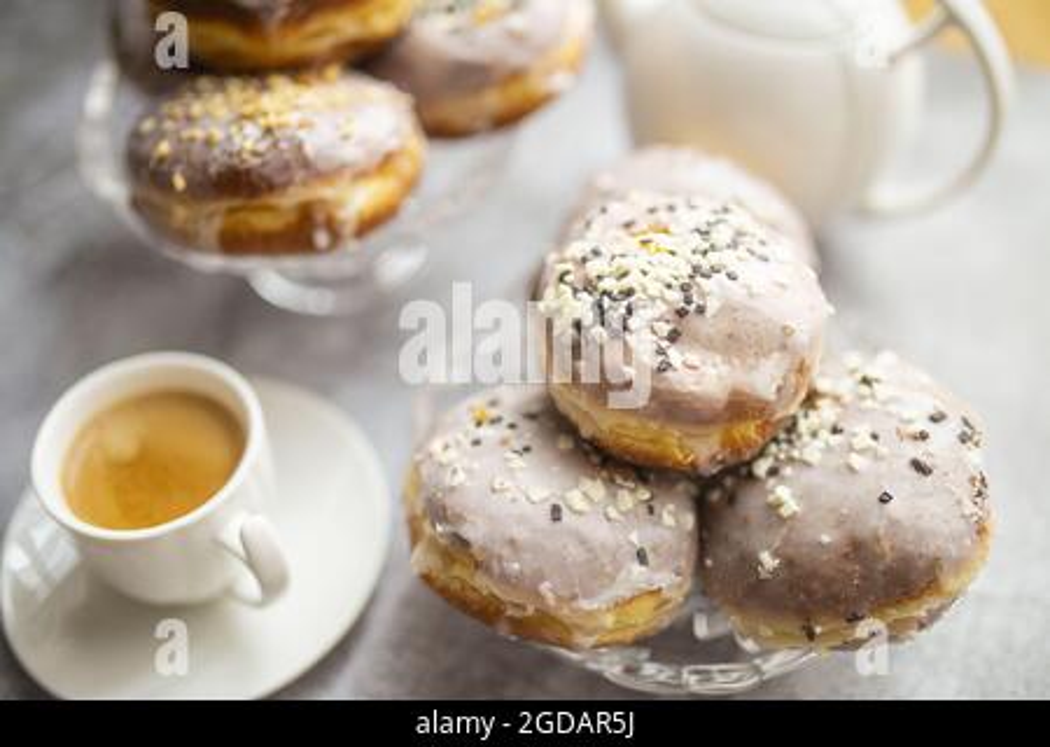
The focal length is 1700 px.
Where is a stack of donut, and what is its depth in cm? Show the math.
Pixel: (701, 442)
Opposite edges: (453, 409), (985, 489)
Span in the image = sqrt((985 - 453)^2 + (489 - 409)^2) = 538 px
Physical span ≈ 15.3 cm
Depth = focal length * physical span / span in the image = 1700 * 15.3 / 538 = 48.3 cm
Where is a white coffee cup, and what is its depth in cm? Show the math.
Pixel: (187, 538)
Opposite edges: (94, 372), (246, 603)
Span in the image = sqrt((246 - 94)^2 + (603 - 372)^2) = 277 px
Physical span ≈ 8.3 cm
Depth = focal length * physical span / span in the image = 1700 * 8.3 / 277 = 50.9 cm
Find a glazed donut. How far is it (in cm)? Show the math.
Pixel: (850, 514)
Opposite edges: (736, 626), (964, 407)
Span in the image = sqrt((964 - 736)^2 + (626 - 407)^2) = 316 px
Physical span ≈ 9.0 cm
Depth = focal length * physical span / span in the image = 1700 * 9.0 / 316 = 48.4 cm
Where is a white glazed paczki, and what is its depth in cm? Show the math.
Pixel: (547, 526)
Opposite edges: (416, 456), (684, 598)
Span in the image = sqrt((684 - 416)^2 + (598 - 456)^2) = 303 px
Physical span ≈ 8.6 cm
Depth = focal length * physical span / span in the image = 1700 * 8.6 / 303 = 48.3 cm
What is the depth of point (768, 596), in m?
0.48
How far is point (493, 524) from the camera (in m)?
0.48
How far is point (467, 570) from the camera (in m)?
0.48
